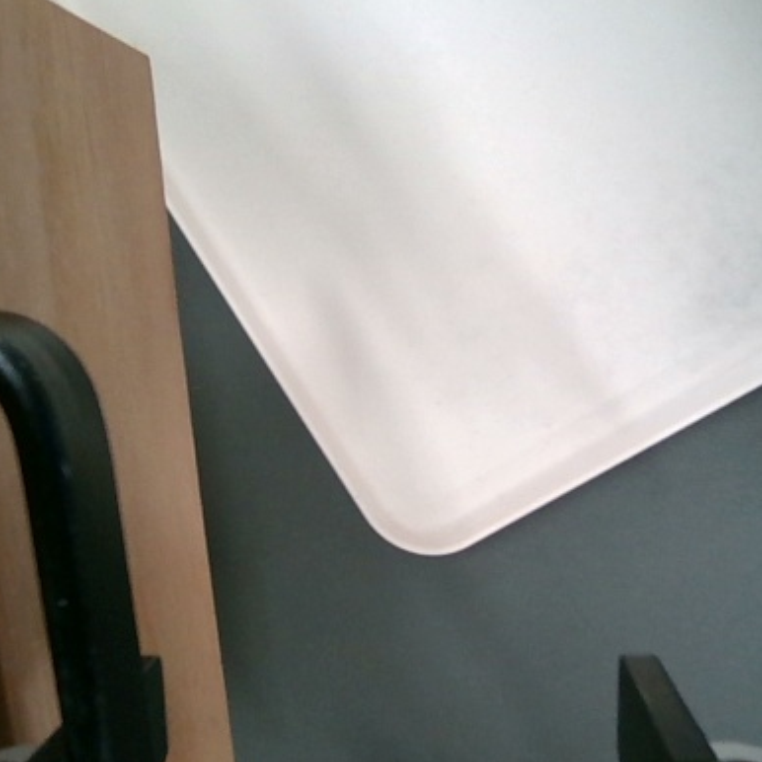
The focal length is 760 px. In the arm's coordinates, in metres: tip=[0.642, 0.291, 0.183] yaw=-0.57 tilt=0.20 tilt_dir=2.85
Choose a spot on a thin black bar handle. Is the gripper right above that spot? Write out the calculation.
Thin black bar handle: at (76, 526)
Going straight down, the gripper lands at: (496, 446)
Error right in the picture ≈ -0.025 m
Error up in the picture ≈ 0.050 m (as if seen from straight overhead; perspective puts the point's pixel below the landing spot)
Picture right, in the arm's axes = (cos(yaw), sin(yaw)) = (cos(-0.57), sin(-0.57)) = (0.842, -0.540)
Picture up, in the arm's axes = (-sin(yaw), cos(yaw)) = (0.540, 0.842)
Move = error right * picture right + error up * picture up = -0.025 * (0.842, -0.540) + 0.050 * (0.540, 0.842) = (0.006, 0.056) m
Target = tip + move = (0.642, 0.291) + (0.006, 0.056) = (0.648, 0.347) m
Distance to move = sqrt(0.006^2 + 0.056^2) = 0.056 m
Lined up (within 0.02 m)? 0.056 >= 0.02, so no
